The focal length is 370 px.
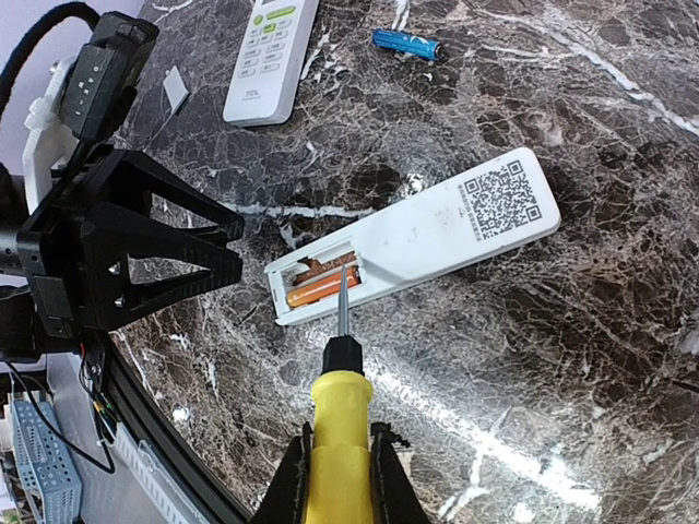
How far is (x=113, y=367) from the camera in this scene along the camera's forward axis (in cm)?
36.1

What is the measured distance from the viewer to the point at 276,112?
0.22 metres

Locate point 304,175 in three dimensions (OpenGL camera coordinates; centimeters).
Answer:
(-2.1, 5.2, -21.9)

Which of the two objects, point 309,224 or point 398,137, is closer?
point 398,137

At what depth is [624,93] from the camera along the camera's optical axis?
123 millimetres

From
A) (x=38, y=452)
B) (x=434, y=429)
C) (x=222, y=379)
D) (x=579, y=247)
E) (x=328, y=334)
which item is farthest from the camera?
(x=38, y=452)

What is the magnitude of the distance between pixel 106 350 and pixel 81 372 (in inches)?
2.89

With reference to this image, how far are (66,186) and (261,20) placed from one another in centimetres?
18.1

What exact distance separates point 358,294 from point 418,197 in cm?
5.2

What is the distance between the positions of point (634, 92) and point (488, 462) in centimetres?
18.4

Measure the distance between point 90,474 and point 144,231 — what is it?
54.2 centimetres

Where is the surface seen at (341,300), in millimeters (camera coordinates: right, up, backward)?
(1, -15, -147)

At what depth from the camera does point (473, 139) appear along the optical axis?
0.538 ft

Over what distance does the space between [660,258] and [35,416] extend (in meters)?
0.84

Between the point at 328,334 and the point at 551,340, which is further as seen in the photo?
the point at 328,334

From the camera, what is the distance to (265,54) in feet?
0.74

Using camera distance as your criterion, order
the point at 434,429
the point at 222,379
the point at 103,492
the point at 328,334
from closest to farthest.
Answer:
the point at 434,429 < the point at 328,334 < the point at 222,379 < the point at 103,492

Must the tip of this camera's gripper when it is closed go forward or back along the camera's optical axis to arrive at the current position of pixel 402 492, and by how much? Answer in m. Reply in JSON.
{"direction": "back", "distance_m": 0.028}

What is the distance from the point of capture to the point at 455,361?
164mm

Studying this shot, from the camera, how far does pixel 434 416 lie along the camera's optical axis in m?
0.17

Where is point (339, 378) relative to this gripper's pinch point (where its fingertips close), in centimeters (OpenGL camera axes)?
(0.0, 1.9, -1.0)

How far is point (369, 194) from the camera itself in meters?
0.19

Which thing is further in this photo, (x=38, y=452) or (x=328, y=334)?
(x=38, y=452)

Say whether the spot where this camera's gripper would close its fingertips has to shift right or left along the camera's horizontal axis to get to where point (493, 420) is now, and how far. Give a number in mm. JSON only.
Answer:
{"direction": "right", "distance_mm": 70}

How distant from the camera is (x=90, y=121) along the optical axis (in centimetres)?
12.1

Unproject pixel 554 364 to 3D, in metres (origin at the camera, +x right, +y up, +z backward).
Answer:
(0.093, -0.044, -0.139)

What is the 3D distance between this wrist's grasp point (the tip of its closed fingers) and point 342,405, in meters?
0.01
